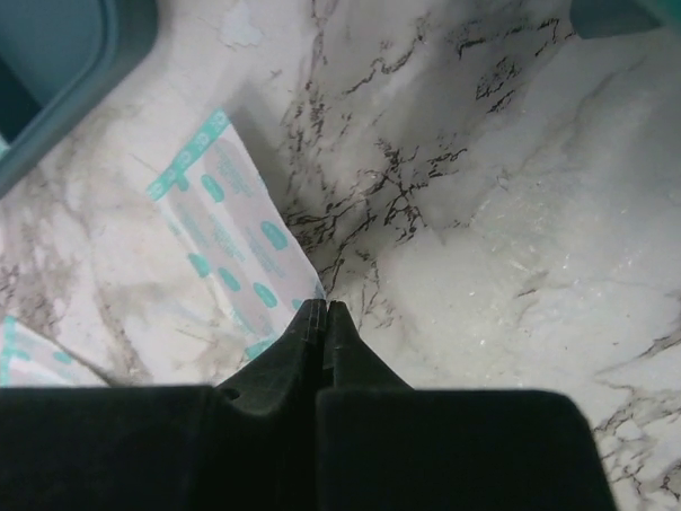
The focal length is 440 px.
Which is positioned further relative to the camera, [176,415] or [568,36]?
[568,36]

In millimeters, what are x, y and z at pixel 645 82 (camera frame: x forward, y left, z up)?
(123, -87, 49)

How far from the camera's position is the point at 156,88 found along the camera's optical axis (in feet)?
0.535

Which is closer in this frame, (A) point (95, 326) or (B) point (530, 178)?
(B) point (530, 178)

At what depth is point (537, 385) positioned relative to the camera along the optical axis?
0.178 metres

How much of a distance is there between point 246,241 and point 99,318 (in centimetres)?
11.1

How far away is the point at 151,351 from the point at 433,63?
19.3 centimetres

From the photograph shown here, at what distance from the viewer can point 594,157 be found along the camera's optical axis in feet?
0.442

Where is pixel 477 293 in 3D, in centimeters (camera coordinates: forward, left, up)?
(16.6, -5.2, -1.4)

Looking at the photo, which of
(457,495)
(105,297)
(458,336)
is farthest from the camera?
(105,297)

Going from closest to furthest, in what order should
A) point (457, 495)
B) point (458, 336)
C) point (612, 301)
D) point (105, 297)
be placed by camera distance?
point (457, 495) → point (612, 301) → point (458, 336) → point (105, 297)

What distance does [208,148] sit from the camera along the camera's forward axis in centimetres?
16.2

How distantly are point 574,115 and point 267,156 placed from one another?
0.103 m

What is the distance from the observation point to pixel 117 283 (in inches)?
8.45

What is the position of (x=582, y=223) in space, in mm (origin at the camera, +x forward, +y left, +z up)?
(145, -80, 10)

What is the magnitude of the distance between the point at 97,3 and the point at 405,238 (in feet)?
0.395

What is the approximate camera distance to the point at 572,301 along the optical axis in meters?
0.158

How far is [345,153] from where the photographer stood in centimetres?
15.6

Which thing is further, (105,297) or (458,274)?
(105,297)

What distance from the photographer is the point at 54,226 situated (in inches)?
8.21

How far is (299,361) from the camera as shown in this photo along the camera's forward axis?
92mm

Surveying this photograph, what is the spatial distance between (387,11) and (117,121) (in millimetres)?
112

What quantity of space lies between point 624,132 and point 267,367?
12.3cm
